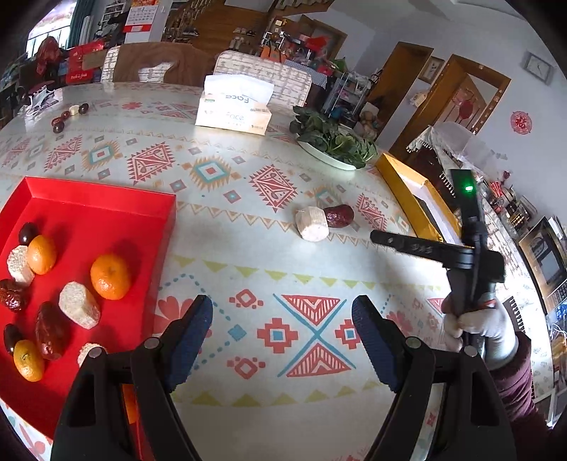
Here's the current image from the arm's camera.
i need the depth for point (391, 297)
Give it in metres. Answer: 0.258
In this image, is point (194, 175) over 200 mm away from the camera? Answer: Yes.
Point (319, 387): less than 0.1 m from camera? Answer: No.
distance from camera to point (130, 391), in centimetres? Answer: 9.9
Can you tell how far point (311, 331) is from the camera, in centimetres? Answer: 19.2
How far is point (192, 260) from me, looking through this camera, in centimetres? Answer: 19.2
